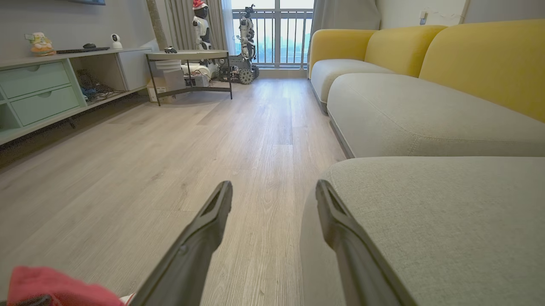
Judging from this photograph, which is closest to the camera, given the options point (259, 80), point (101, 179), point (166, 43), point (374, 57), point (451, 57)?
point (101, 179)

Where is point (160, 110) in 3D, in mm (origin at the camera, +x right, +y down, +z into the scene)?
(-1028, -393, 1944)

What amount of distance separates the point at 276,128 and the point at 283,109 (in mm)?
464

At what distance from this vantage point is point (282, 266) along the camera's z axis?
0.59 metres

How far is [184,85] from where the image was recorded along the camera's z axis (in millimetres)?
2285

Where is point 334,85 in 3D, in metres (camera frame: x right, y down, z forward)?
(0.425, -0.455, 1.420)

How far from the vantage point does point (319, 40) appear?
2.51m

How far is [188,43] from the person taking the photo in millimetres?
3086

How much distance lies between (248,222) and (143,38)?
2.79 metres

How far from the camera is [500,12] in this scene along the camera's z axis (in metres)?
1.12

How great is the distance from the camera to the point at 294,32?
3.39 m

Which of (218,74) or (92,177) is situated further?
(218,74)

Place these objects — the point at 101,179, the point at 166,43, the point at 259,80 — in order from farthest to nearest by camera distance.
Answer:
the point at 259,80 → the point at 166,43 → the point at 101,179

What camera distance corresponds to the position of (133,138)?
4.579 feet

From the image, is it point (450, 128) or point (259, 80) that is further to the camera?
point (259, 80)

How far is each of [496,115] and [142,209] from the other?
1.25 m

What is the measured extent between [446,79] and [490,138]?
835 millimetres

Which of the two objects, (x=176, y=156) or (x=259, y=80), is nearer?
(x=176, y=156)

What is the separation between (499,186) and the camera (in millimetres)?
309

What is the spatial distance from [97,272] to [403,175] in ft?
2.66

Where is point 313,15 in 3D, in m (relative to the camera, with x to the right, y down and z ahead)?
(0.613, -2.050, 3.106)

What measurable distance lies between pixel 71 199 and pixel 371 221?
1142 mm

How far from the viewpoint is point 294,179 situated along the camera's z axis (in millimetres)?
960
